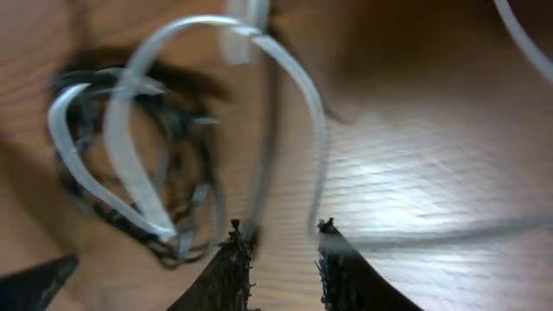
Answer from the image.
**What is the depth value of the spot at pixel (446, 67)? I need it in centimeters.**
11.3 cm

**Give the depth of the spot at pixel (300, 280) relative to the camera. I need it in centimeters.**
19.3 cm

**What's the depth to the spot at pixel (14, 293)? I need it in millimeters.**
239 mm

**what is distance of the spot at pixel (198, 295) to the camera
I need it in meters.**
0.061 m

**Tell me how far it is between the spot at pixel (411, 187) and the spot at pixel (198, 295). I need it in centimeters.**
11.4 cm

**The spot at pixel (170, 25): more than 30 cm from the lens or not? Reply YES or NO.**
NO

